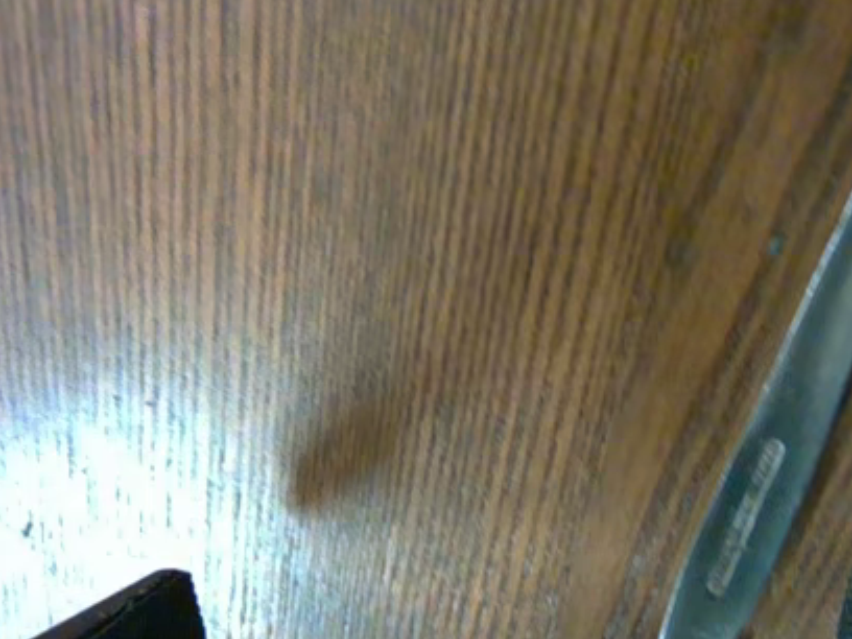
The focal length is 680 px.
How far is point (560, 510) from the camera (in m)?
0.104
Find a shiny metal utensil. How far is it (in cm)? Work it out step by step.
Location: (740, 541)
Edge pixels: (749, 422), (820, 453)
Size in the image = sqrt((820 - 749)^2 + (453 - 422)^2) = 77 px
Actual size ≈ 1.0 cm
Distance from the camera = focal length * actual size / size in the image = 680 * 1.0 / 77 = 8.8 cm
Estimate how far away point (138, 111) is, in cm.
8.8
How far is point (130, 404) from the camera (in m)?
0.104
